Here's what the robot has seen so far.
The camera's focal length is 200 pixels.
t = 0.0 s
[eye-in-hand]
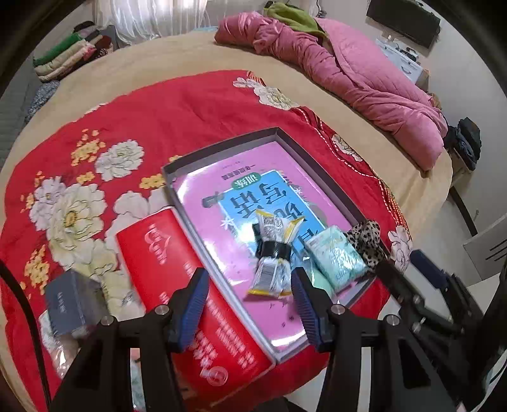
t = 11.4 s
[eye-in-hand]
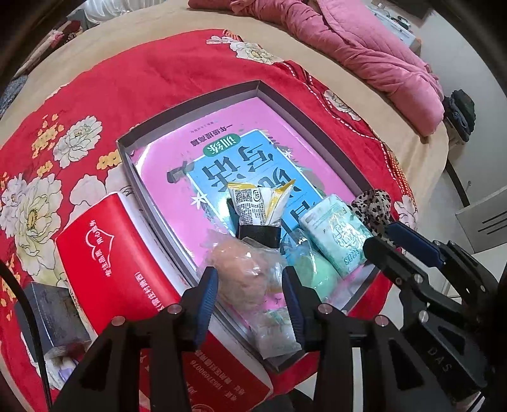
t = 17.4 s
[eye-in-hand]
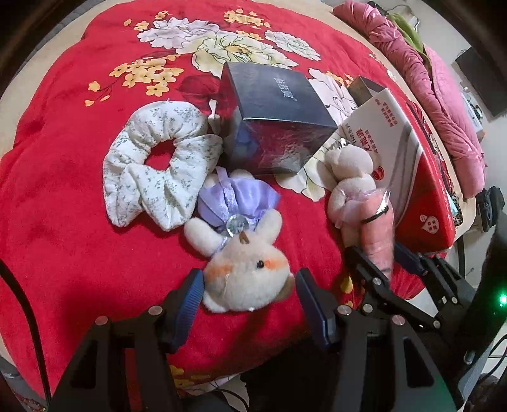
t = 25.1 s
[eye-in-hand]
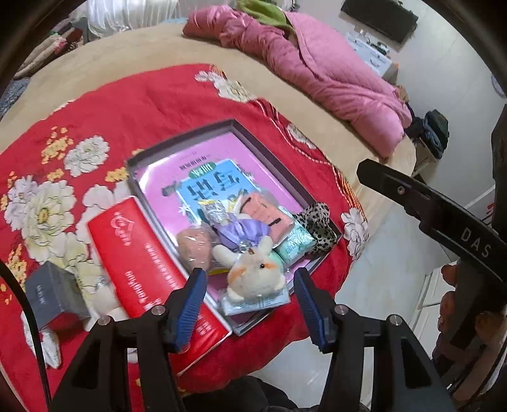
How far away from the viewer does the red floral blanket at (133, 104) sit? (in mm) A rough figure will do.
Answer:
Its depth is about 341 mm.
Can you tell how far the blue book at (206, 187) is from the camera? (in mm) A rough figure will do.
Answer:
I'd say 302 mm.
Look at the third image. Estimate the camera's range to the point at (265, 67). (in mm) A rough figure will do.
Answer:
122 mm from the camera.
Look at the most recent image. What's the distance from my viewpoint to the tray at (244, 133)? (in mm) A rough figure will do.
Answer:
Around 351 mm.
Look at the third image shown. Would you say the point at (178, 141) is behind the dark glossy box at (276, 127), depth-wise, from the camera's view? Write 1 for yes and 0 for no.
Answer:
1
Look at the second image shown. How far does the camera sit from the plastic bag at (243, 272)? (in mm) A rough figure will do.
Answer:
It's 118 mm away.
